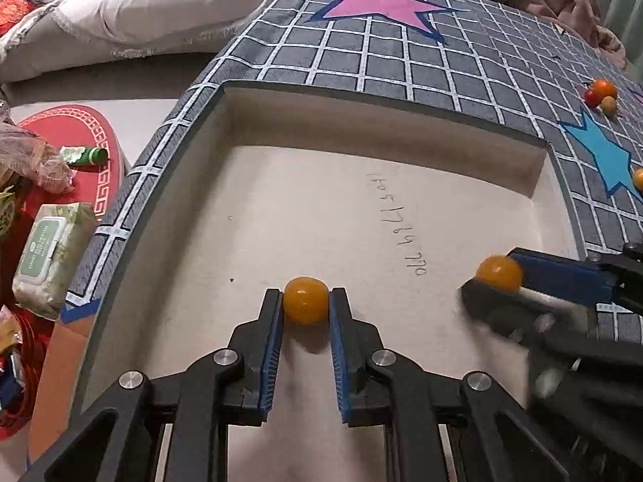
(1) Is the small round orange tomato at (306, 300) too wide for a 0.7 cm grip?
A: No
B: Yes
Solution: B: Yes
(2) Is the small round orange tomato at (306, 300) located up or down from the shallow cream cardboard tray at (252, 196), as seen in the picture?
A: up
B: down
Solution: B: down
